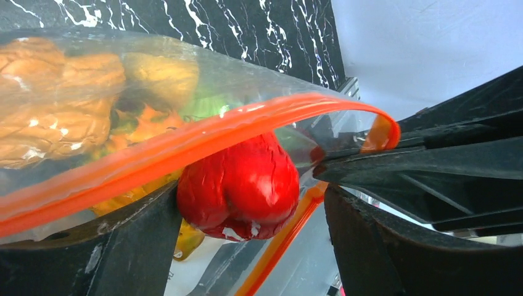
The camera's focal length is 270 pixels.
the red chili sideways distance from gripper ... 0.5 centimeters to the left.
